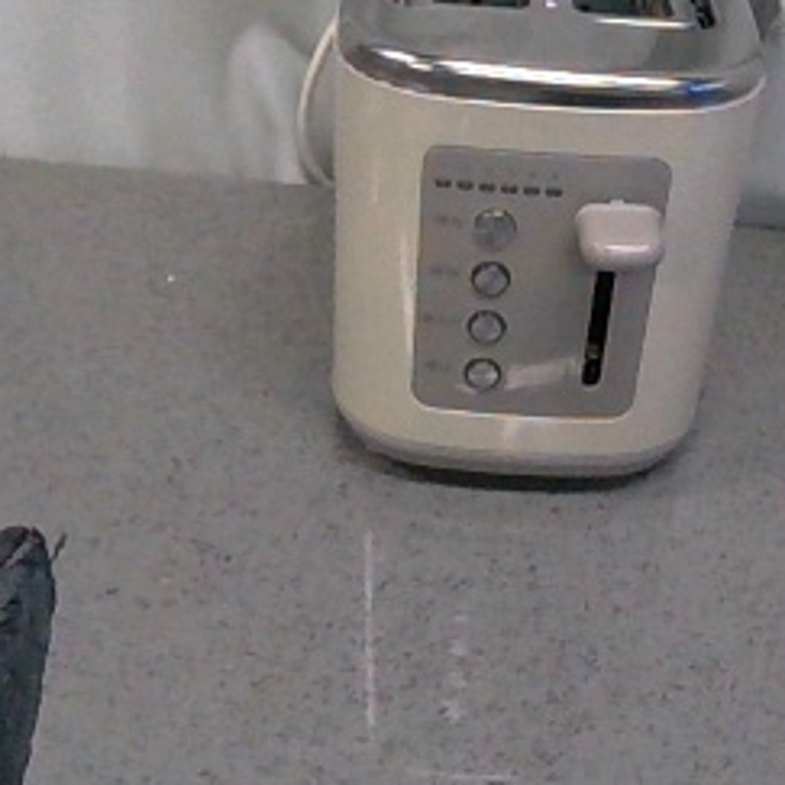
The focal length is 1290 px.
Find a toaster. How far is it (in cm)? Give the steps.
Pixel: (524, 205)
Edge pixels: (334, 174), (741, 174)
Apparent size = 741 - 334 = 407 px
Real size: about 14.2 cm
Distance = focal length * real size / apparent size = 1290 * 14.2 / 407 = 45.0 cm
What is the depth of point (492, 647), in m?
0.453
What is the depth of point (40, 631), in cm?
9.7
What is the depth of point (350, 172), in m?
0.455
